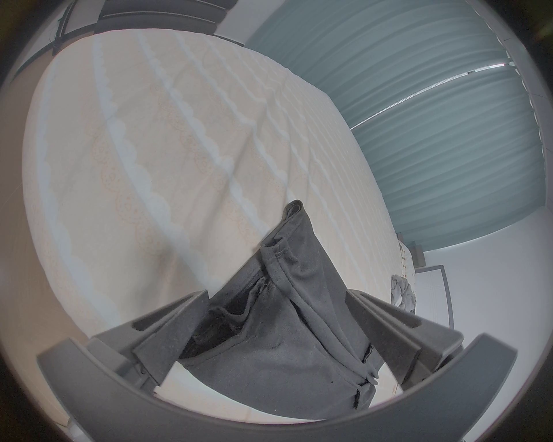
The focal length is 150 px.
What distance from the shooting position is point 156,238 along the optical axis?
92 mm

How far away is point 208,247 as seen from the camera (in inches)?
4.65

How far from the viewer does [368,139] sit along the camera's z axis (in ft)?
4.037

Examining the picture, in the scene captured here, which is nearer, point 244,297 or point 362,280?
point 244,297

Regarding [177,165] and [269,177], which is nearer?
[177,165]

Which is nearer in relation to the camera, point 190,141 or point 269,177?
point 190,141

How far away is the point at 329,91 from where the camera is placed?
116.9 cm

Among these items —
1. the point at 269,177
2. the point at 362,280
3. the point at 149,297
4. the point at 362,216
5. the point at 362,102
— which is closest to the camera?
the point at 149,297

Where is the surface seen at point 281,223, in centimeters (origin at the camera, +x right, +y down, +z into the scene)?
(0.8, 0.3, 17.9)

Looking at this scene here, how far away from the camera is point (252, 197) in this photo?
0.164 meters

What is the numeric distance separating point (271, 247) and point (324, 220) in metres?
0.145

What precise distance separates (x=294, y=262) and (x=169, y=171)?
0.155m

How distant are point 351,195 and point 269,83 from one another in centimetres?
37.4

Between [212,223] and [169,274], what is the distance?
0.055m

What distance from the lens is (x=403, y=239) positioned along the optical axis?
4.921 feet

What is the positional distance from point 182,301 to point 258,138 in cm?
20.7

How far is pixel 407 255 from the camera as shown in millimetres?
1144

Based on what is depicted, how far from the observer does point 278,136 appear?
0.757 ft

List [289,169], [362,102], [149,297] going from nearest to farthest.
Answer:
[149,297], [289,169], [362,102]

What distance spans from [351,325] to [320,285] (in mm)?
134

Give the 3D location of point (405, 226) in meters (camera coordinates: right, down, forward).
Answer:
(1.606, 0.064, 1.482)

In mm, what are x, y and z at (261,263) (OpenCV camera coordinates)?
(-14, 42, 145)

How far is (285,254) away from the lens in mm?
161
